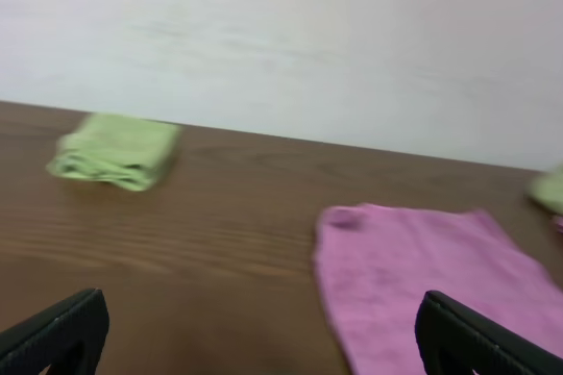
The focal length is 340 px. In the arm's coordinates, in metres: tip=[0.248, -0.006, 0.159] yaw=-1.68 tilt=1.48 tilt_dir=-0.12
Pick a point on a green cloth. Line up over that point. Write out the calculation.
Green cloth: at (116, 151)
Going straight down, the gripper lands: below the picture
Offset right in the picture ~ -0.162 m
Offset up in the picture ~ 0.326 m
Picture right, in the arm's axes = (cos(yaw), sin(yaw)) = (cos(-1.68), sin(-1.68)) = (-0.109, -0.994)
Picture up, in the arm's axes = (-sin(yaw), cos(yaw)) = (0.994, -0.109)
Move = offset right * picture right + offset up * picture up = -0.162 * (-0.109, -0.994) + 0.326 * (0.994, -0.109) = (0.342, 0.125) m
Target = tip + move = (0.248, -0.006) + (0.342, 0.125) = (0.590, 0.119) m
Length of the move = sqrt(0.342**2 + 0.125**2) = 0.364 m
Lined up to begin with (within 0.02 m)? 0.364 >= 0.02, so no
